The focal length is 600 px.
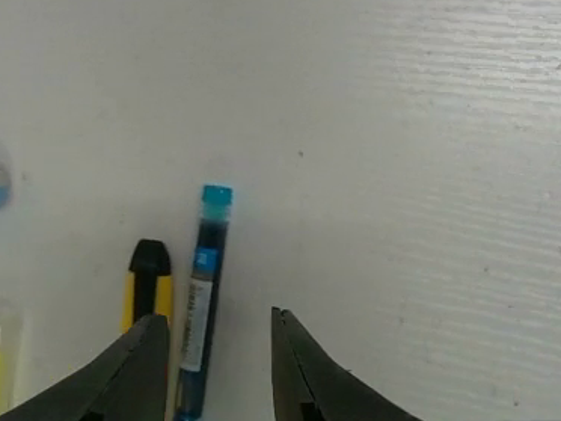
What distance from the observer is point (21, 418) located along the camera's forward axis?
79 millimetres

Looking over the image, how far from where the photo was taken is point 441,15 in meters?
0.177

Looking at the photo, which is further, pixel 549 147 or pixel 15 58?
pixel 15 58

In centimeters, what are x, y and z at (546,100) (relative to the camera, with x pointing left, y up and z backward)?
(-7.4, 3.1, -17.3)

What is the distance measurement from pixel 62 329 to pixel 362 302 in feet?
0.341

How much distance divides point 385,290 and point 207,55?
9.1 cm

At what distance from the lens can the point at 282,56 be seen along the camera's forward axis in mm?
184

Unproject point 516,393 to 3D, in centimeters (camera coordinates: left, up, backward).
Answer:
(-7.0, -5.4, -17.9)

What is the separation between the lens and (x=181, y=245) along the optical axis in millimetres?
193

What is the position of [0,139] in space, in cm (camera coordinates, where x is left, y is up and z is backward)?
(9.7, 2.5, -20.2)

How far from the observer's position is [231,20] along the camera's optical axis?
186mm

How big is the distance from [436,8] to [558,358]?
107 millimetres

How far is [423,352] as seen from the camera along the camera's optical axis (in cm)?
18.2

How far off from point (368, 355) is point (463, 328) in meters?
0.029

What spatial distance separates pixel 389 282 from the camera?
0.600ft

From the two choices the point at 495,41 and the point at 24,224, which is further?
the point at 24,224

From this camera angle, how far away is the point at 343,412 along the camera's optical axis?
3.26 inches

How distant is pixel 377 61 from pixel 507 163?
4.8cm

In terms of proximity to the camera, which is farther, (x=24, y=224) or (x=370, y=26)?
(x=24, y=224)

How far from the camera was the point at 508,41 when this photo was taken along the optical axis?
0.174 m

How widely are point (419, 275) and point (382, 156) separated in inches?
1.47
